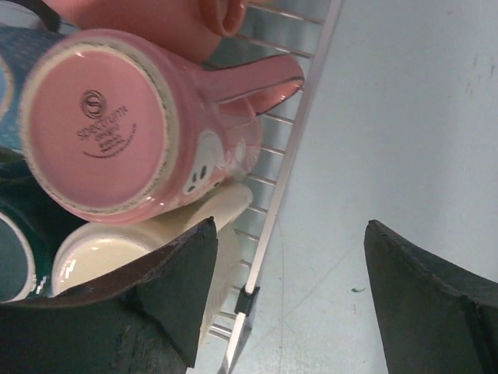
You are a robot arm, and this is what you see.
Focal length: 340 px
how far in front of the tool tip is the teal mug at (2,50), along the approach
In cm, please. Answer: That'd be 7.1 centimetres.
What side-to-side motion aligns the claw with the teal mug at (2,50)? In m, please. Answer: 0.137 metres left, approximately.
